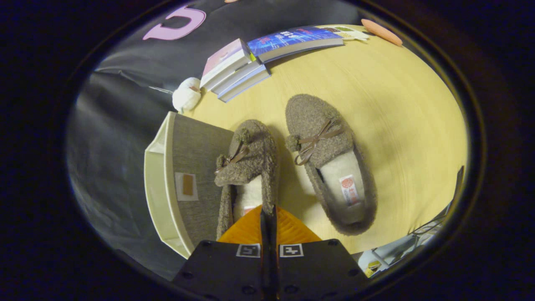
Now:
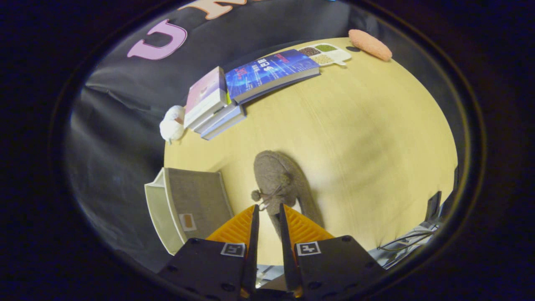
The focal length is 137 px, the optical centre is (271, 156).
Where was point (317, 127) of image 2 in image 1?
[352, 82]
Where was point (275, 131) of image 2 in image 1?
[306, 85]
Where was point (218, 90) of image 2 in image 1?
[242, 50]
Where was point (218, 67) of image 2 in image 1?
[238, 39]
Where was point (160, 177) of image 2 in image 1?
[163, 129]
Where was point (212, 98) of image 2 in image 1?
[235, 56]
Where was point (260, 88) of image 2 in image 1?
[287, 49]
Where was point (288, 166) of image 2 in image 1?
[328, 112]
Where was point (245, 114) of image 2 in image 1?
[269, 73]
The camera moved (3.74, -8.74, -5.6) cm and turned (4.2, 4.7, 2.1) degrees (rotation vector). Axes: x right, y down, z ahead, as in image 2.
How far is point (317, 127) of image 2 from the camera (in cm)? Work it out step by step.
Match in image 1: (352, 82)
Lens distortion: too large to triangulate
Estimated depth ≈ 28.2 cm
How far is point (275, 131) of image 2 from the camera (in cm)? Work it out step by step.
Match in image 1: (306, 85)
Lens distortion: too large to triangulate
Estimated depth ≈ 32.5 cm
